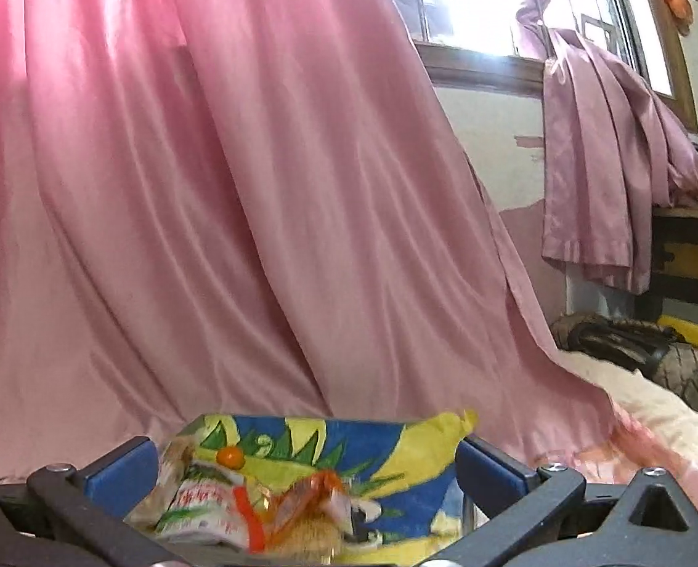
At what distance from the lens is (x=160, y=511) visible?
0.367 m

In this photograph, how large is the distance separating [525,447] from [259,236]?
424 millimetres

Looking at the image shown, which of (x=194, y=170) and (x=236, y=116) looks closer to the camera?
(x=236, y=116)

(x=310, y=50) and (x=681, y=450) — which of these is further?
(x=310, y=50)

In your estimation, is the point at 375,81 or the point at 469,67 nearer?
the point at 375,81

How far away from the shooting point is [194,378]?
62.9cm

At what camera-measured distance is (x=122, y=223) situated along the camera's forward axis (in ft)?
1.902

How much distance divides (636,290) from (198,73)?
0.891m

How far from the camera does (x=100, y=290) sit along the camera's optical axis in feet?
1.841

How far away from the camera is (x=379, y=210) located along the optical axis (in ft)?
2.105

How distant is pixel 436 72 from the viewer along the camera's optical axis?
76.0cm

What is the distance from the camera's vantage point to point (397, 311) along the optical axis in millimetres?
631

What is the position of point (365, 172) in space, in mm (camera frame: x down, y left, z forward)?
(-158, -25, 639)

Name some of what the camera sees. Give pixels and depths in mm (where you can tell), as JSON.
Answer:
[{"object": "tyre", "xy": [696, 373], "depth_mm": 482}, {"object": "orange packet", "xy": [302, 500], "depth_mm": 345}, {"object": "box", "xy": [351, 447], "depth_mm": 534}, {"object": "window curtain", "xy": [604, 170]}, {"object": "white-green packet", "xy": [197, 506], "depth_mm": 376}]

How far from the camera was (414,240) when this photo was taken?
0.638 metres

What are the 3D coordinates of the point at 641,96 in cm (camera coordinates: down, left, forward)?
(-38.0, -57.8, 71.8)

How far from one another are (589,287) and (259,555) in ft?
2.688

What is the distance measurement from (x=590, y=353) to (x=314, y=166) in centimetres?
51.1
